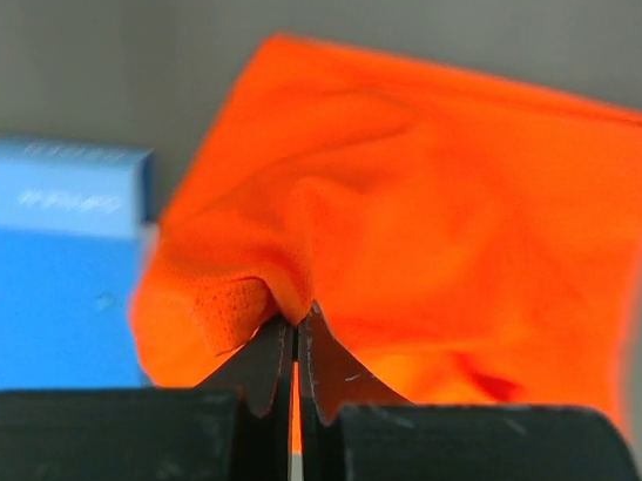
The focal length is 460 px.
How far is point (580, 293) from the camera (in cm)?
23.1
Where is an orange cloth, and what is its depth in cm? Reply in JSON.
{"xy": [464, 216], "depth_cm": 22.5}
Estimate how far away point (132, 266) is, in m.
0.247
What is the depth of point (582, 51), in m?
0.215
